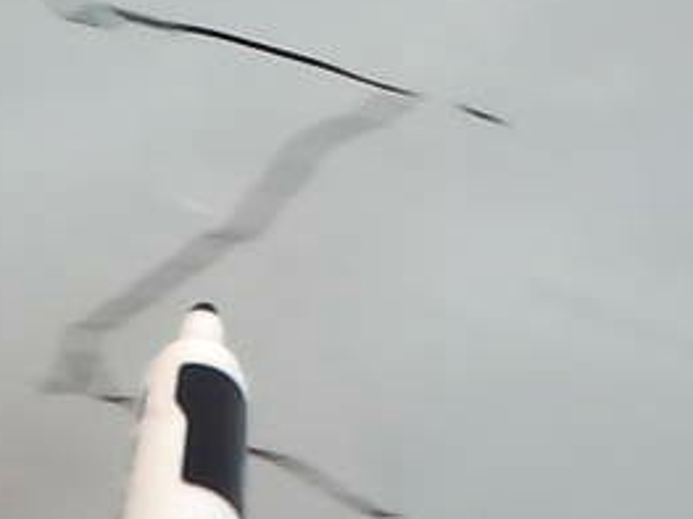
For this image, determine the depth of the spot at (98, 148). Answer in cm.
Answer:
28.2 cm.
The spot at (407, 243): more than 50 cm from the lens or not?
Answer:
No.
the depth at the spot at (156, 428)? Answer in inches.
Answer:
5.3 in.
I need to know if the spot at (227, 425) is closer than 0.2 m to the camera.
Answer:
Yes.
